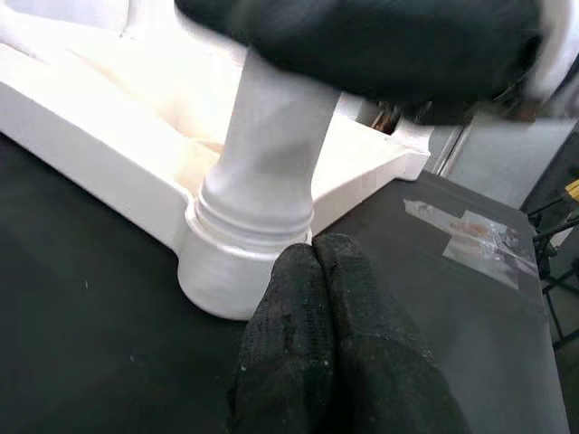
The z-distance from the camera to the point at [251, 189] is 136 mm.
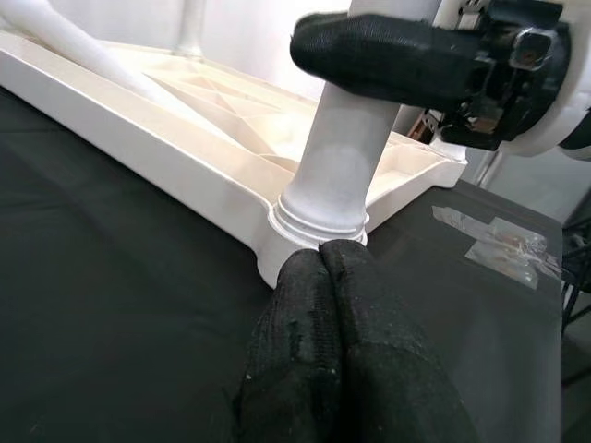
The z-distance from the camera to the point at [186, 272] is 191 mm.
